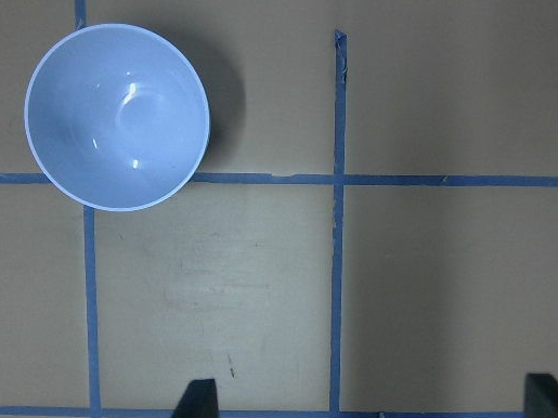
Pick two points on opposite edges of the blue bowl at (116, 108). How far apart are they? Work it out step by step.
Actual span ≈ 15.0 cm
Edge pixels: (117, 24), (117, 210)
Apparent span = 210 - 24 = 186 px
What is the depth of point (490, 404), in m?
0.50
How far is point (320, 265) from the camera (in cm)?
48.4
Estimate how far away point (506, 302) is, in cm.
48.8
